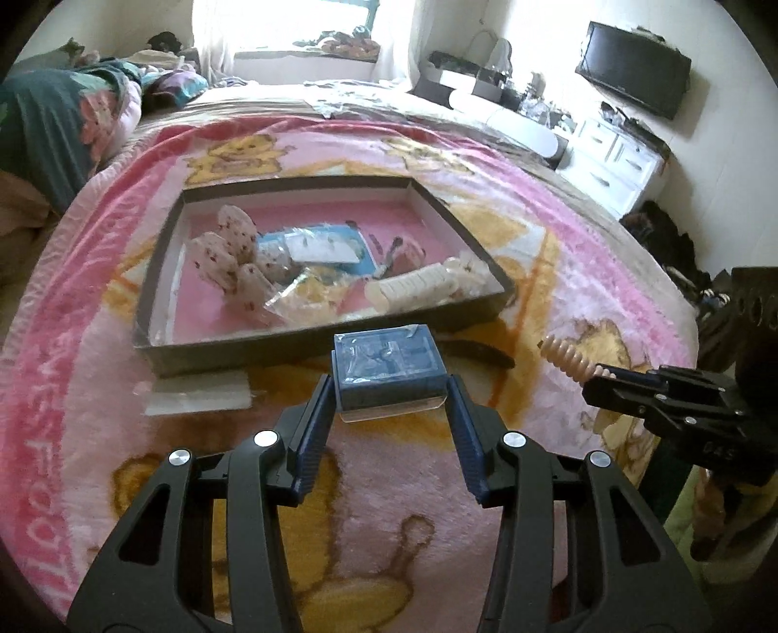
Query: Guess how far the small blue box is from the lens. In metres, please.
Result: approx. 0.109 meters
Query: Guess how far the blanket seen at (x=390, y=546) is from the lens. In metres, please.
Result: approx. 0.127 meters
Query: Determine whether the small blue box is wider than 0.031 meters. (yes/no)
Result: yes
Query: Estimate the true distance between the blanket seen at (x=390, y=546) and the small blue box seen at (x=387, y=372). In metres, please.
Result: approx. 0.107 meters
